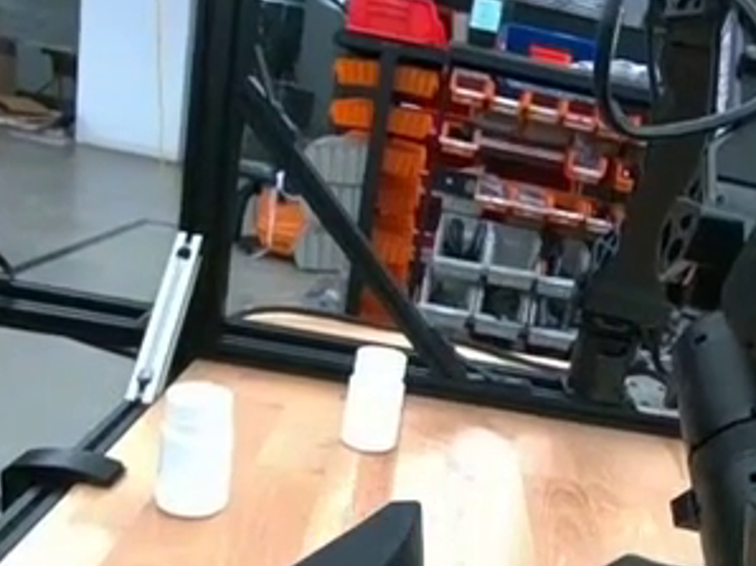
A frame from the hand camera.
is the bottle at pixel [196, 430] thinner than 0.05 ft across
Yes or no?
No.
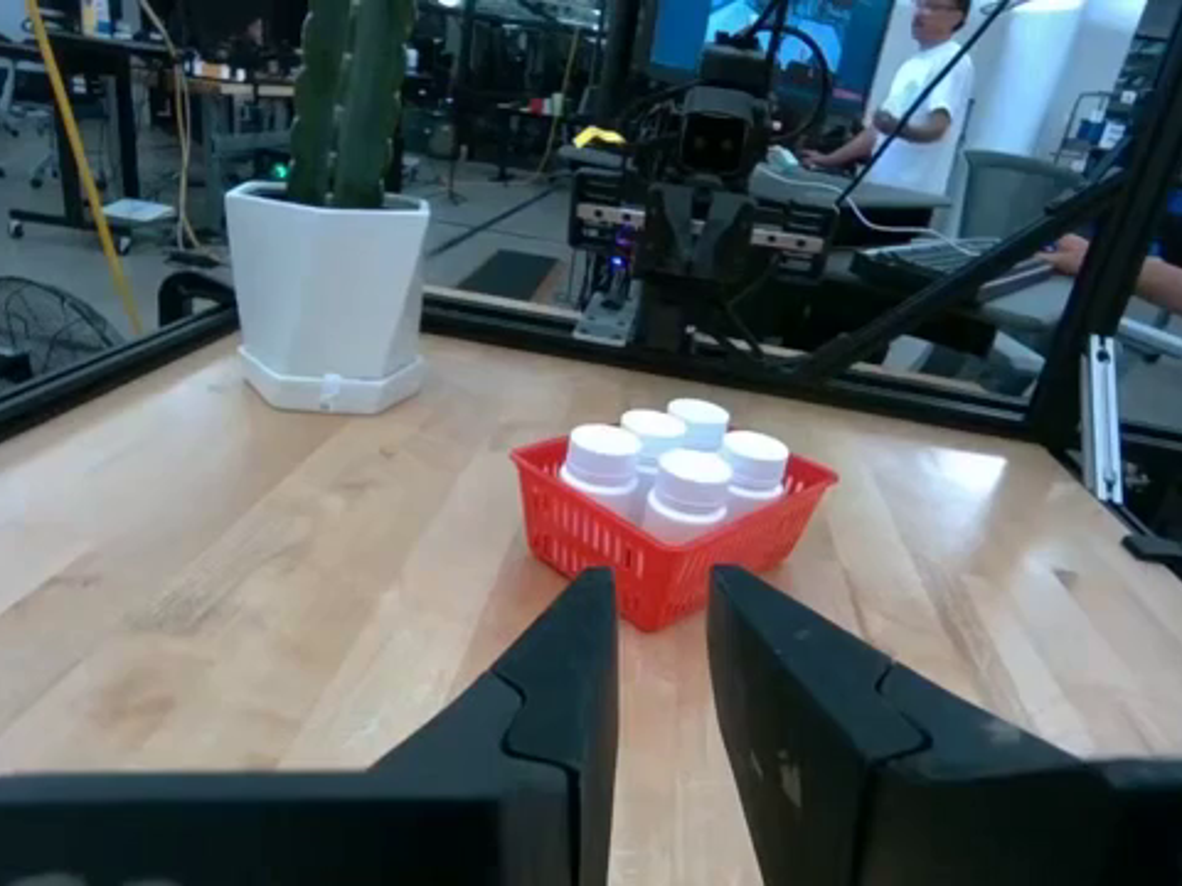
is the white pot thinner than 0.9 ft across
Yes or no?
Yes.
